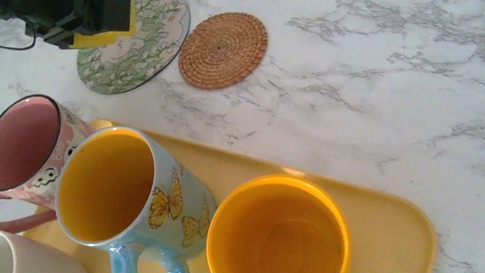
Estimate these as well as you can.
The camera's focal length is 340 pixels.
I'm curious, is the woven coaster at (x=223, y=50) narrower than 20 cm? yes
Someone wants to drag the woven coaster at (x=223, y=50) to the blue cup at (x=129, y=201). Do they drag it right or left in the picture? left
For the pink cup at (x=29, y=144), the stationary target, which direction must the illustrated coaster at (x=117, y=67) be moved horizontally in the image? left
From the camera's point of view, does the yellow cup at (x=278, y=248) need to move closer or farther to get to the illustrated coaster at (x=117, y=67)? farther
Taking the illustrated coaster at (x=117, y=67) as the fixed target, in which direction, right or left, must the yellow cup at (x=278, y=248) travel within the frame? left
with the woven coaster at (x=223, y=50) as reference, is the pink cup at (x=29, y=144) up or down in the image down
